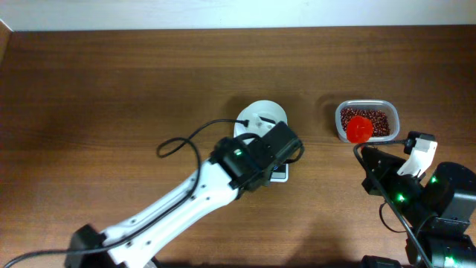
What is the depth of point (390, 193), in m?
0.585
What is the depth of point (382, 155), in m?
0.622
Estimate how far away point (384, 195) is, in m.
0.618
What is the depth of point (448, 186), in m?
0.475
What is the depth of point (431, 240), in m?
0.475
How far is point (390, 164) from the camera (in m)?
0.601
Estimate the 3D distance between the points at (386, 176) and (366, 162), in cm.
8.2
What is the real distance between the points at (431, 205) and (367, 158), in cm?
17.3
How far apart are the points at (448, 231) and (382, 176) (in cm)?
12.5
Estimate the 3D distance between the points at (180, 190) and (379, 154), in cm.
38.6
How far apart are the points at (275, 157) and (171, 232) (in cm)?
19.8
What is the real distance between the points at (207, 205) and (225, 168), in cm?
5.8
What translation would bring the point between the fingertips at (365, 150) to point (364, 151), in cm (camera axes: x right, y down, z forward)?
-0.4, 0.3, -0.5
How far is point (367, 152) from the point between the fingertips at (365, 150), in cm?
1.5
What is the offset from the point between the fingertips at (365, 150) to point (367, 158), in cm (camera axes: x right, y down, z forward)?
-0.2, 1.7, -1.7
